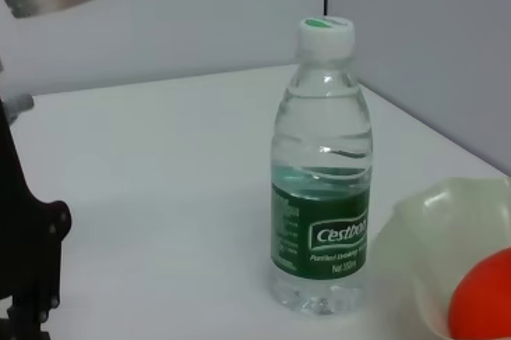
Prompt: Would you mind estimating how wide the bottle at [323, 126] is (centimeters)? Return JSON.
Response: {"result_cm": 5.6}

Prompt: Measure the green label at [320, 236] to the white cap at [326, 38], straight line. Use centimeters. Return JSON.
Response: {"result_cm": 11.6}

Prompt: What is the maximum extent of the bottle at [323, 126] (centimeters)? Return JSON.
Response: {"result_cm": 17.9}

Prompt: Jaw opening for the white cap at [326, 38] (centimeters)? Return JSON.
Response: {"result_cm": 2.9}

